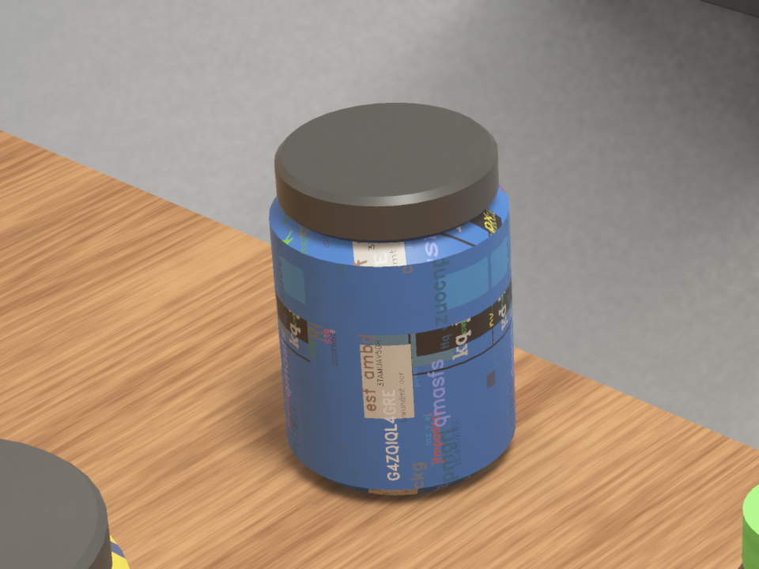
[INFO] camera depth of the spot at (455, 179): 29 inches
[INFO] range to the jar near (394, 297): 29 inches
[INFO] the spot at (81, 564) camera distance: 22 inches
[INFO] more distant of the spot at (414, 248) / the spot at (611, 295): the spot at (611, 295)
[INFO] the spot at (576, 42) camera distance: 112 inches
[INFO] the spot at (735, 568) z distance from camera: 29 inches
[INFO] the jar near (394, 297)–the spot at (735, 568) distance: 5 inches
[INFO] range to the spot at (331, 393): 30 inches
